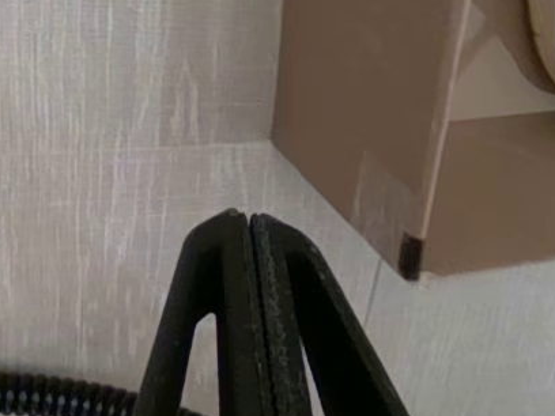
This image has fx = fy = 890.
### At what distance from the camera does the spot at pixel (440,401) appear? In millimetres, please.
roughly 549mm

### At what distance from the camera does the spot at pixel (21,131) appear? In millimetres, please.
roughly 370mm

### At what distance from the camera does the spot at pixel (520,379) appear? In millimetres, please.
roughly 567mm

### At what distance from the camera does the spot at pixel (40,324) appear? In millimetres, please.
roughly 417mm

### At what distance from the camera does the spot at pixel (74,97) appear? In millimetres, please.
roughly 373mm

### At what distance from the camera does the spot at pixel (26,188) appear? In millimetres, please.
roughly 383mm

